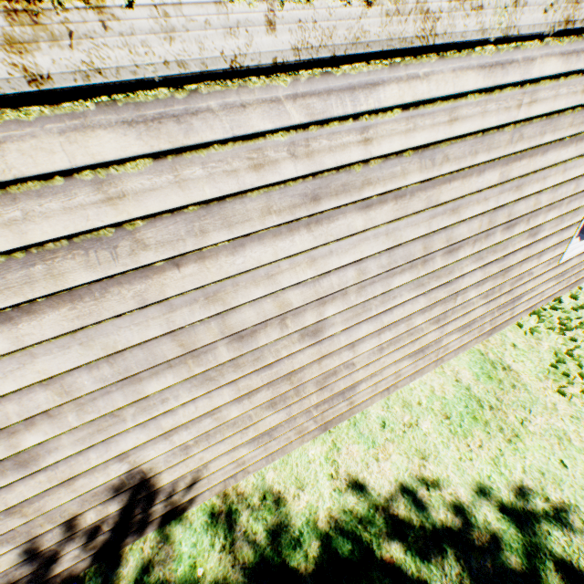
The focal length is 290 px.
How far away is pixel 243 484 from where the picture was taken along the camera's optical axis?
318 cm

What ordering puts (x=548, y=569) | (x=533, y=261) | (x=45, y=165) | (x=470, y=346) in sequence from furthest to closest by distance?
(x=470, y=346) > (x=533, y=261) > (x=548, y=569) > (x=45, y=165)

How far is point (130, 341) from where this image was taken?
1.70 meters

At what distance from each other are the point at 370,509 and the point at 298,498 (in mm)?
726

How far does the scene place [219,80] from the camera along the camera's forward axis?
125 cm

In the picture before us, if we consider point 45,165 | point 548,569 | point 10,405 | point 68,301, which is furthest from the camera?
point 548,569

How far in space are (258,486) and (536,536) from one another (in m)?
2.62

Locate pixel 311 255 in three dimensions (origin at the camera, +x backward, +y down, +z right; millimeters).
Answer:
(-1989, -246, 134)

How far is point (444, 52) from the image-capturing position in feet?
5.42

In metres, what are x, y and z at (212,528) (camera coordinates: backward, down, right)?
(-2.90, 2.35, -0.79)

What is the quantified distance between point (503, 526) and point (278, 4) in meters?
4.20

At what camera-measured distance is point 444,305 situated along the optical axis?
3238 millimetres

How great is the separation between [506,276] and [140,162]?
13.2 ft

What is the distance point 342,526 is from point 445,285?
2591mm

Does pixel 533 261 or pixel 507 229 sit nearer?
pixel 507 229

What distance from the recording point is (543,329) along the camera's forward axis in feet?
14.6

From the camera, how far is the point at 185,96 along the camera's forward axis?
1221 mm

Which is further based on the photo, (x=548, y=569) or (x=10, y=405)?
(x=548, y=569)

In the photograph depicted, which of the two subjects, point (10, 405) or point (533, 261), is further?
point (533, 261)

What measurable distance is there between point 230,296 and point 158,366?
0.66 metres

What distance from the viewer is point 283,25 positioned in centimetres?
125

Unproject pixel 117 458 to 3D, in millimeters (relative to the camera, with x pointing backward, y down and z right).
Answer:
(-2156, 1230, -1290)

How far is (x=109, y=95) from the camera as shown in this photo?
1114 millimetres
